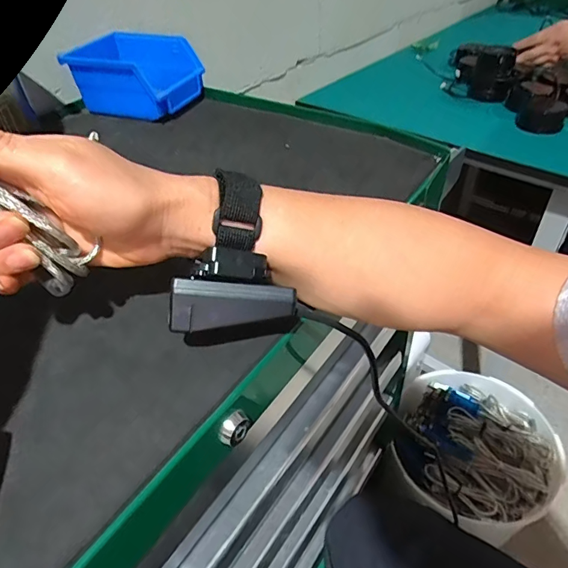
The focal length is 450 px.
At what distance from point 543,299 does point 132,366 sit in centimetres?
24.5

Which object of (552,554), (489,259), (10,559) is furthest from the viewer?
(552,554)

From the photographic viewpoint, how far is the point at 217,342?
0.922ft

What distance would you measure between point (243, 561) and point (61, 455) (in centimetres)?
27.6

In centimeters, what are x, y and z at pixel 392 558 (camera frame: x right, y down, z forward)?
(12.2, 30.9, 50.6)

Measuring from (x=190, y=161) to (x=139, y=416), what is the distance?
0.344m

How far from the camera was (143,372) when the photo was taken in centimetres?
26.6

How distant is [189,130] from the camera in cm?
54.6

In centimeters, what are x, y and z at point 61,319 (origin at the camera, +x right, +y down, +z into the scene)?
(-15.4, 2.5, 31.1)

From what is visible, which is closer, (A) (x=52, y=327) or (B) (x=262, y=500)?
(A) (x=52, y=327)

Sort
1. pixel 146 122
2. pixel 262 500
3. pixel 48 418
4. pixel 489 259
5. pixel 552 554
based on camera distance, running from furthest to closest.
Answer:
pixel 552 554
pixel 146 122
pixel 262 500
pixel 489 259
pixel 48 418

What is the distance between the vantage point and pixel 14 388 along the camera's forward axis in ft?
0.877

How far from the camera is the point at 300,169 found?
46.4 centimetres

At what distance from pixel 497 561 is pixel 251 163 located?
51.7 cm

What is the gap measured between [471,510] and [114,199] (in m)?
0.771

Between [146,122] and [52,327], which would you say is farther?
[146,122]

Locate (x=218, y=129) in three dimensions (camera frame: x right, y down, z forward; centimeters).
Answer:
(-7.8, -18.5, 53.8)

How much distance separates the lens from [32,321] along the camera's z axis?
31.1 cm

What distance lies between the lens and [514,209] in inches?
67.30

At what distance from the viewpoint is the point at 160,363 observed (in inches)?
10.65

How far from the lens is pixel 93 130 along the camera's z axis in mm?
546

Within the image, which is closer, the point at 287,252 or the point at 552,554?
the point at 287,252

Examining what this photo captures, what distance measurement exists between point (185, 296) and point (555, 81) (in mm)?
874
